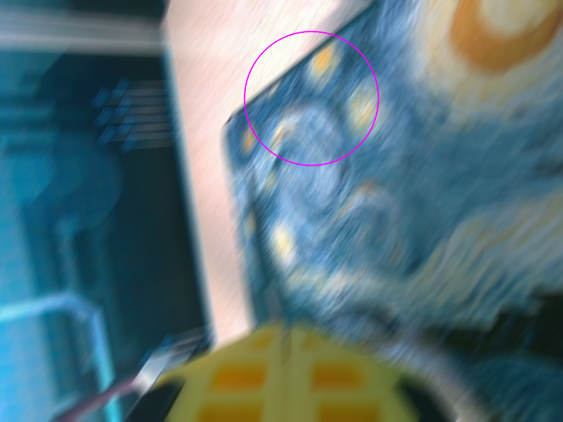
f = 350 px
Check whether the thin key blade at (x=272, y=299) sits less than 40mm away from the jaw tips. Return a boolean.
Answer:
False
